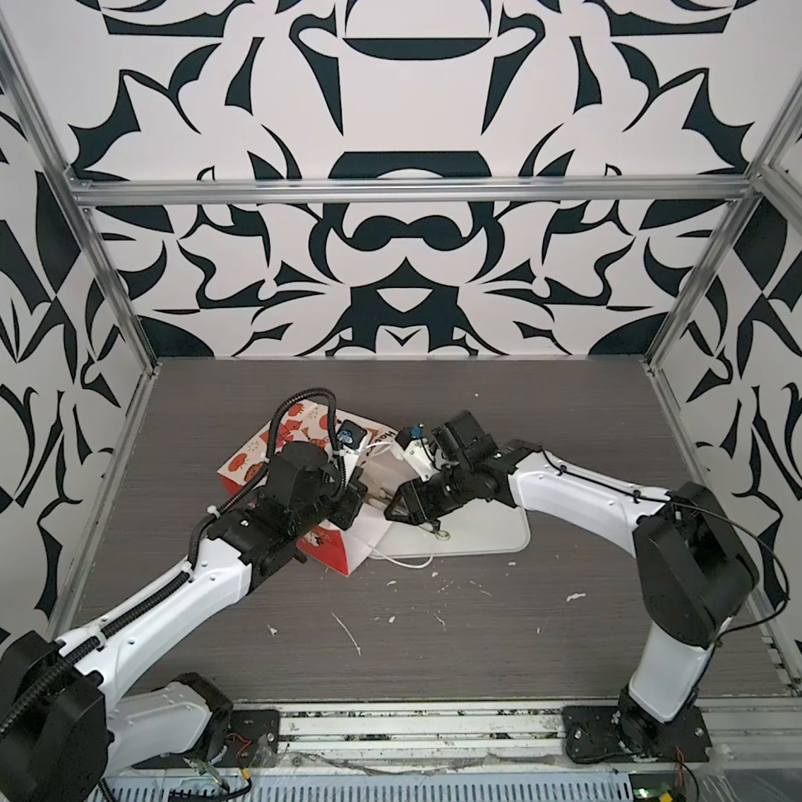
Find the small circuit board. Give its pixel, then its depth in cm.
(655, 795), 71.8 cm
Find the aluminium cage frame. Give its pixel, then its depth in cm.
(747, 186), 93.7 cm
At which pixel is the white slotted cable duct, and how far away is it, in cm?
(130, 795), 71.2 cm
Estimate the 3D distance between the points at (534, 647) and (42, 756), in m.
0.67
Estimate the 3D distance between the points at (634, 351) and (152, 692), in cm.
119.0
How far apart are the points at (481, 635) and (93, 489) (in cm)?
79.2
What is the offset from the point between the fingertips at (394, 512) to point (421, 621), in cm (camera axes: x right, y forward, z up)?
4.3, -1.8, -17.3
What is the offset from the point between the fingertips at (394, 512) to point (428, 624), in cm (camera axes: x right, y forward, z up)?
5.4, -1.8, -17.7
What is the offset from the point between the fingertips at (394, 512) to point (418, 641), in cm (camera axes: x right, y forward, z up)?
3.7, -3.0, -19.9
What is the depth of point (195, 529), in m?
0.58
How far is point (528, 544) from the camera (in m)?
0.93
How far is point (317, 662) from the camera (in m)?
0.82
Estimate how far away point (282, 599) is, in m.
0.89
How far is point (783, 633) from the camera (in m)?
0.89
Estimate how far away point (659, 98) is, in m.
0.85
